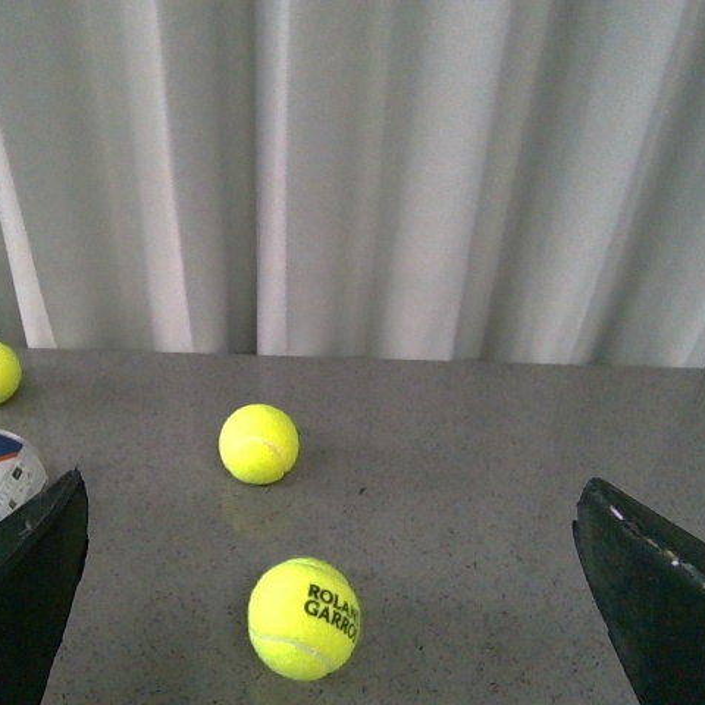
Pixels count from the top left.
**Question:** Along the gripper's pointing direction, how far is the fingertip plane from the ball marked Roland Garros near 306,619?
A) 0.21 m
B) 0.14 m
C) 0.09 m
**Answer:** B

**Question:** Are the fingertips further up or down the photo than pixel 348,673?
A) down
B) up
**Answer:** B

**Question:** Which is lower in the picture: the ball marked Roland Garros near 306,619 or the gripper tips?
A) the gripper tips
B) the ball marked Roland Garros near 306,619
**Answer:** B

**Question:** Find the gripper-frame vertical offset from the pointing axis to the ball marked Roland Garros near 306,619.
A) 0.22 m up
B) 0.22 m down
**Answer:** B

